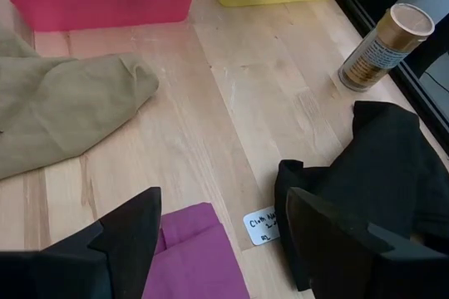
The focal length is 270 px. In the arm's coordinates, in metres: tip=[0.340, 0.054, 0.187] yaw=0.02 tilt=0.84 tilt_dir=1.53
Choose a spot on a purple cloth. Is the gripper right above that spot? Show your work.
Purple cloth: pixel (193, 257)
Where the gripper would land: (198, 250)
Error right in the image ~ -0.005 m
Error up in the image ~ -0.007 m
Image right, in the arm's axes = (cos(yaw), sin(yaw)) = (cos(0.02), sin(0.02)) = (1.000, 0.020)
Image up, in the arm's axes = (-sin(yaw), cos(yaw)) = (-0.020, 1.000)
Move = error right * image right + error up * image up = -0.005 * (1.000, 0.020) + (-0.007) * (-0.020, 1.000) = (-0.005, -0.007) m
New position = tip + move = (0.340, 0.054) + (-0.005, -0.007) = (0.335, 0.047) m
Distance to move = sqrt((-0.005)**2 + (-0.007)**2) = 0.009 m
Lined up (within 0.02 m)? 0.009 < 0.02, so yes
